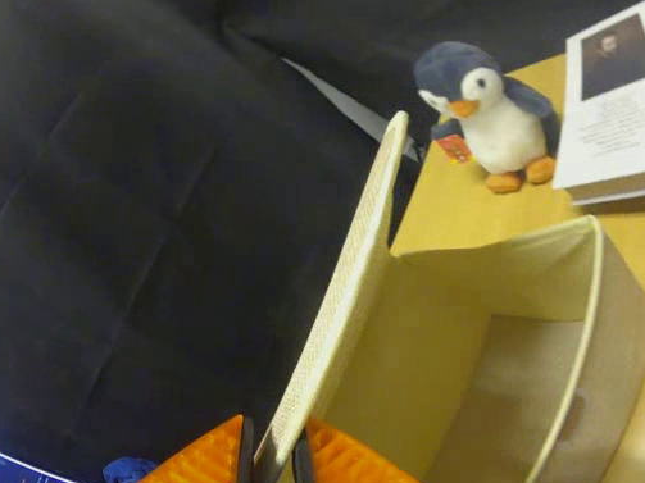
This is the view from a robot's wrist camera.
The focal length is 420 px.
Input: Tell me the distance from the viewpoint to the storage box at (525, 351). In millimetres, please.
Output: Maybe 362 millimetres.
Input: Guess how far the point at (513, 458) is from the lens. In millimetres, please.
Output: Maybe 301 millimetres.
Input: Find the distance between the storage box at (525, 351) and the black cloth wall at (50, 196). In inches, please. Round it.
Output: It's about 36 inches.
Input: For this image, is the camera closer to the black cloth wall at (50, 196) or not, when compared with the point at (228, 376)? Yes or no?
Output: Yes.
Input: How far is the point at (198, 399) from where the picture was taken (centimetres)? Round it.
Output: Around 90 centimetres.
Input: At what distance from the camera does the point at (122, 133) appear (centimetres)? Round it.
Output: It's about 84 centimetres away.
